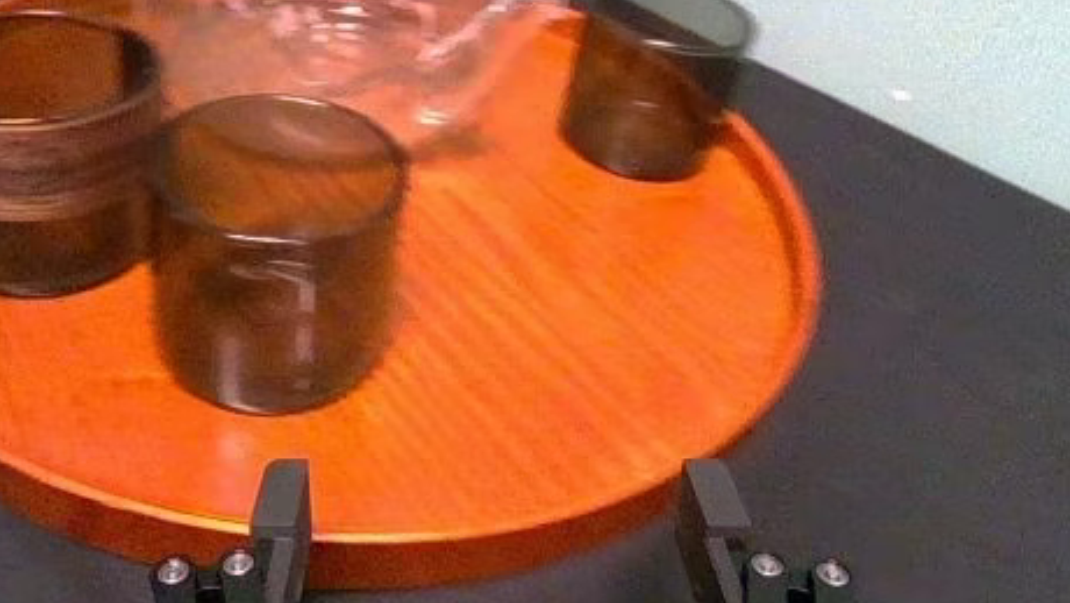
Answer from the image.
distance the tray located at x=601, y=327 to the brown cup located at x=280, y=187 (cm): 11
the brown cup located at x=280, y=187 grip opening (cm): 6
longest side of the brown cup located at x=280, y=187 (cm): 9
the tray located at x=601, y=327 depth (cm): 29
